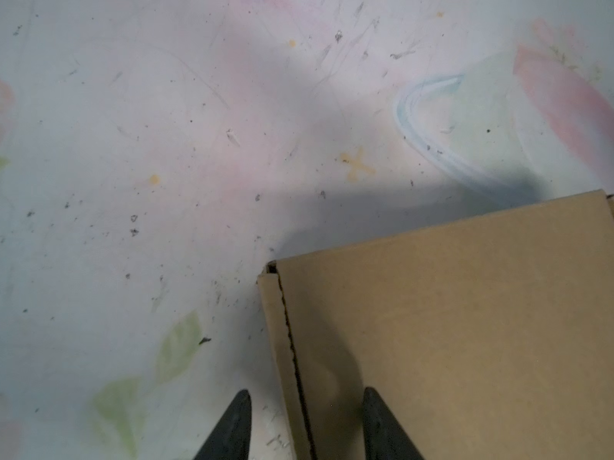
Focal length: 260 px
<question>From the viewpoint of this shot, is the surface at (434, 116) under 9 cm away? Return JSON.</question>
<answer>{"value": false}</answer>
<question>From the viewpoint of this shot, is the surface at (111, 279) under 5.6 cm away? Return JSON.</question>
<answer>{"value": false}</answer>
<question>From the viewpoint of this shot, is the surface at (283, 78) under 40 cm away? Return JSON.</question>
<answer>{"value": true}</answer>
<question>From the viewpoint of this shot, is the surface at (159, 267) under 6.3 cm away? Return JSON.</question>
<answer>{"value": false}</answer>
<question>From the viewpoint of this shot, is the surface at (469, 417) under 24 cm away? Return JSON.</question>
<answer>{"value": true}</answer>
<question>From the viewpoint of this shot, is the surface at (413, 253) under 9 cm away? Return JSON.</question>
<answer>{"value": false}</answer>
